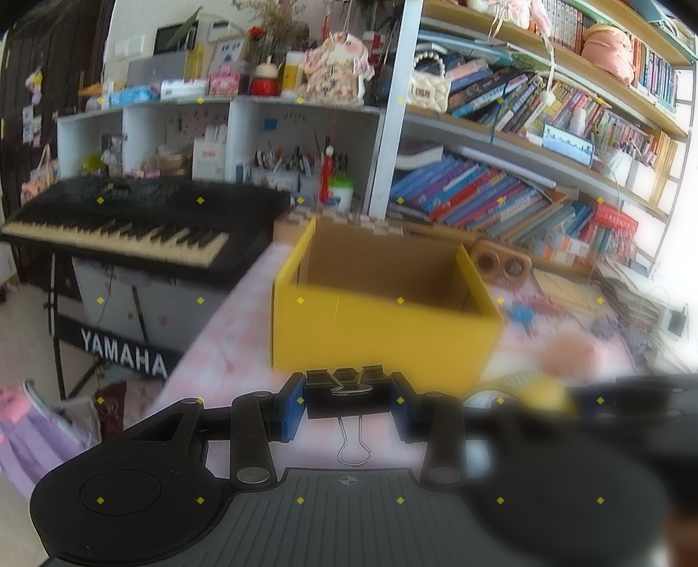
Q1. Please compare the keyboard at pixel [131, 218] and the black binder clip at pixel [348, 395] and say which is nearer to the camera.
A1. The nearer one is the black binder clip.

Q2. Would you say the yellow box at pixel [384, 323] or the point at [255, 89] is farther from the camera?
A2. The point at [255, 89] is deeper.

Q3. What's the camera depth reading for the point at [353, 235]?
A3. Estimated at 19 inches.

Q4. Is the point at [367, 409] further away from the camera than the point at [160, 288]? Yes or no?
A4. No

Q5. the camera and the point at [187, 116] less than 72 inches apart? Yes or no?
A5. Yes

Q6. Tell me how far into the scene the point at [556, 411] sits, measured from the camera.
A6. Roughly 5 inches from the viewpoint.

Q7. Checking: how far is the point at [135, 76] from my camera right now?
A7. Around 30 inches.

